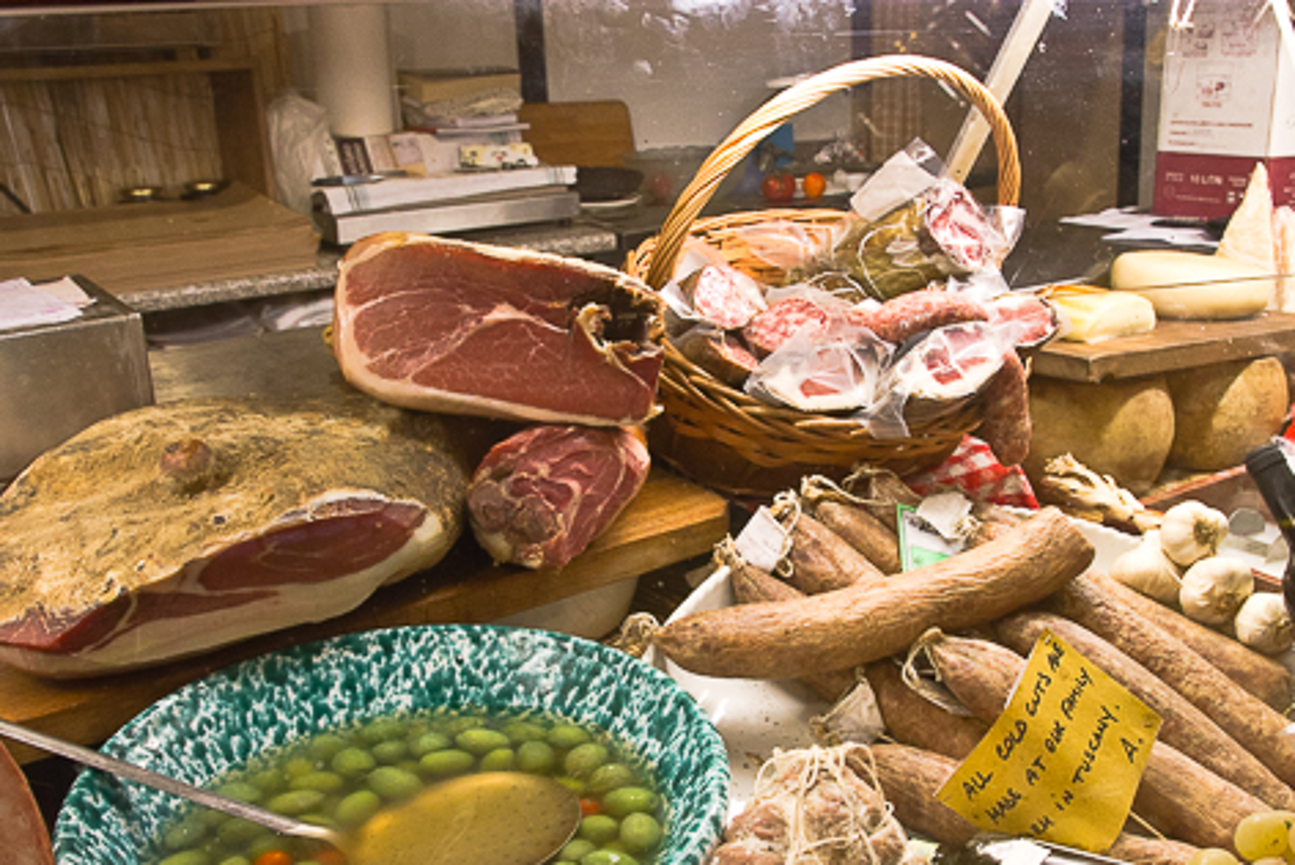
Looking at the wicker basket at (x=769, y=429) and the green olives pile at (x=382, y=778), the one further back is the wicker basket.
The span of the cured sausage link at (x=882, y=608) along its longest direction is twenty-eight centimetres.
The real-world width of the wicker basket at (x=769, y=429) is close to thirty-five centimetres.
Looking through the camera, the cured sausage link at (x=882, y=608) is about one hundred eight centimetres away.
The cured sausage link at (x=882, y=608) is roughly five centimetres across.
